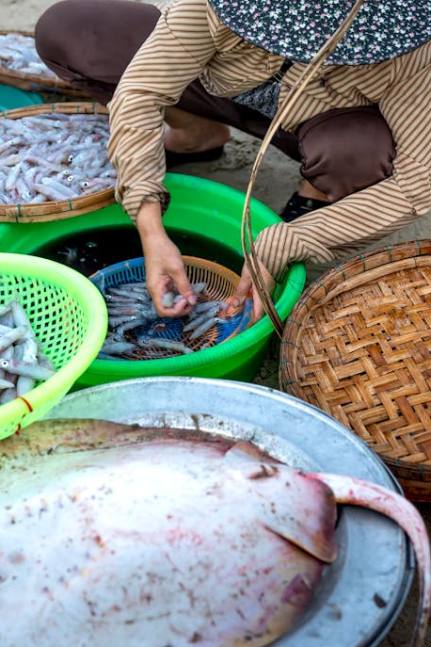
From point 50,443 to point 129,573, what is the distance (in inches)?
18.2

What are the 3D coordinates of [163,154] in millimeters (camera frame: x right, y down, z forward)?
(-171, -550, 2771)

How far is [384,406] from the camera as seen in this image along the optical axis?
242 cm

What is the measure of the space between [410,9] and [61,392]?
1359mm

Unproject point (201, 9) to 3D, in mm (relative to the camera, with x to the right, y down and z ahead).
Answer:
(-41, -945, 2551)

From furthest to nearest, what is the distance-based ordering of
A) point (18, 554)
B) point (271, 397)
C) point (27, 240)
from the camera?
point (27, 240)
point (271, 397)
point (18, 554)

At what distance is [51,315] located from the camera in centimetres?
239

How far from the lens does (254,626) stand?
1.71m

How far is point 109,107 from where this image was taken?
2.78 m

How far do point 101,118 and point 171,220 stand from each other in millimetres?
533

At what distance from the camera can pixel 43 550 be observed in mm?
1784

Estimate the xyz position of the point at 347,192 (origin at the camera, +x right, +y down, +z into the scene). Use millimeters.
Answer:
(417, -414, 2715)

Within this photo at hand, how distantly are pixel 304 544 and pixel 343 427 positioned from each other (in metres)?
0.40

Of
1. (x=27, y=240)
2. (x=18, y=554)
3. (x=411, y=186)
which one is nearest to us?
(x=18, y=554)

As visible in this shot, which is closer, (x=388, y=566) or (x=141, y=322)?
(x=388, y=566)

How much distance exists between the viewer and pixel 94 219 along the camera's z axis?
3.21m

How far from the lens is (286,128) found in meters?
2.79

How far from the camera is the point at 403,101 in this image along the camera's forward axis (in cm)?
257

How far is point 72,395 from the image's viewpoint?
7.11 feet

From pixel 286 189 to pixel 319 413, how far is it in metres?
1.56

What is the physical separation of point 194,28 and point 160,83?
0.20 metres

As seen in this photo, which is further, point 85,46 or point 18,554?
point 85,46

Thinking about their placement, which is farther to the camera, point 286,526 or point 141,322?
point 141,322
